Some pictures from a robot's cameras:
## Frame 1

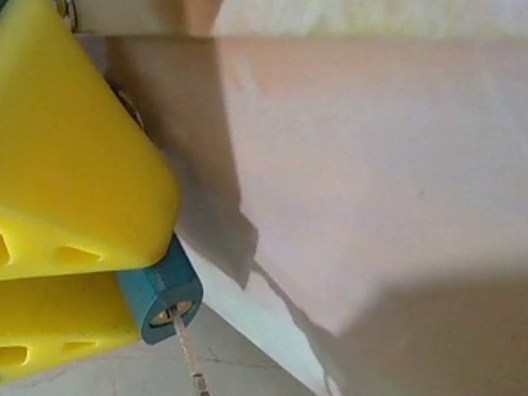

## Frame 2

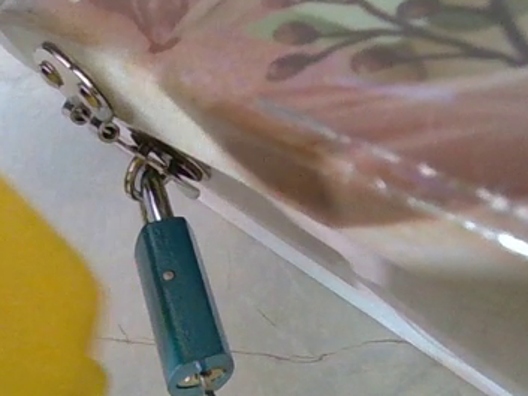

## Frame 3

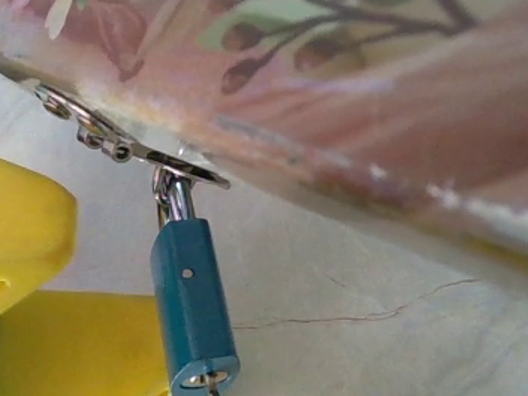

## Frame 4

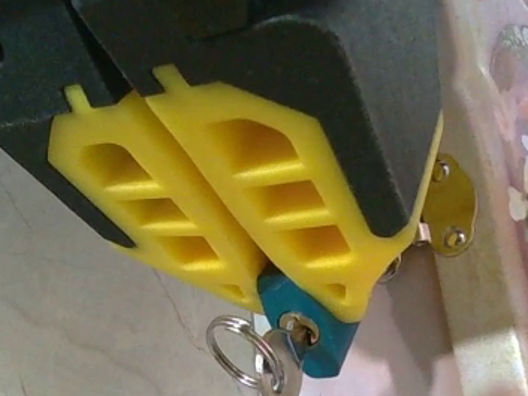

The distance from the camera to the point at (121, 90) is 0.072 m.
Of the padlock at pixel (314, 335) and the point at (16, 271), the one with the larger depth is the point at (16, 271).
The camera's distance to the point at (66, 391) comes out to 0.137 m.
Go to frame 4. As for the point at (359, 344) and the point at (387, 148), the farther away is the point at (359, 344).
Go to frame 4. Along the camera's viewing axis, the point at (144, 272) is 0.163 m out.
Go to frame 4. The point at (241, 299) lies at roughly 0.110 m from the camera.
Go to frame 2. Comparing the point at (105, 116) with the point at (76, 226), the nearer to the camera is the point at (105, 116).
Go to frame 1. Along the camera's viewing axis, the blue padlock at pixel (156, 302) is 0.088 m out.
